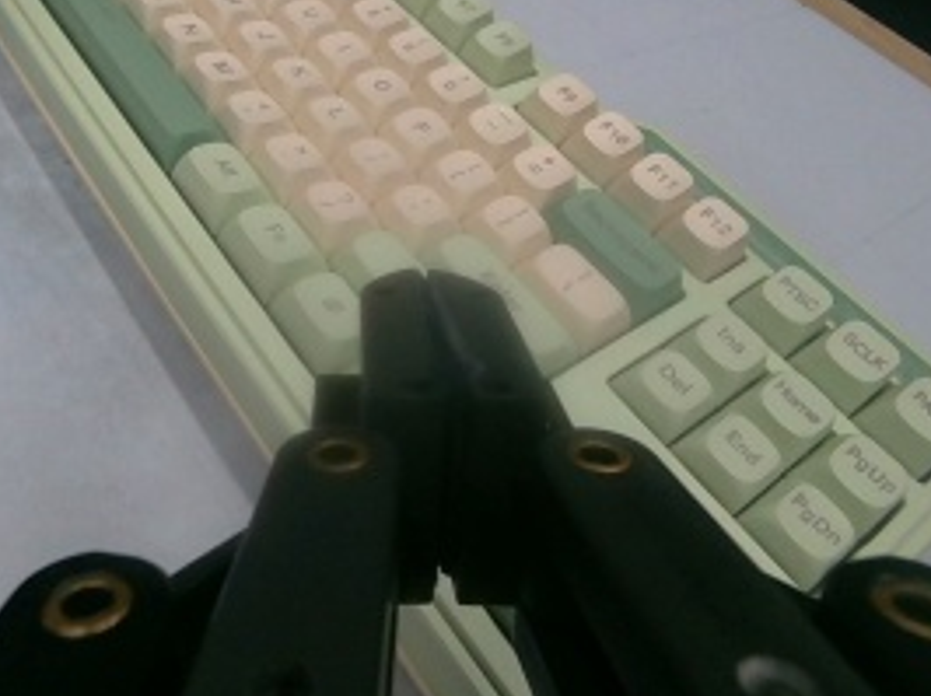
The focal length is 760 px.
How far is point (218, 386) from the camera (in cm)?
17.8
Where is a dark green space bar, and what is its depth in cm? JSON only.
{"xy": [166, 113], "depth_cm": 19.2}
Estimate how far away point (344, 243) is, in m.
0.18
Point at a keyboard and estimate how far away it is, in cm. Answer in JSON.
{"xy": [330, 131], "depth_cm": 19.9}
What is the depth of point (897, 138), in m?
0.33
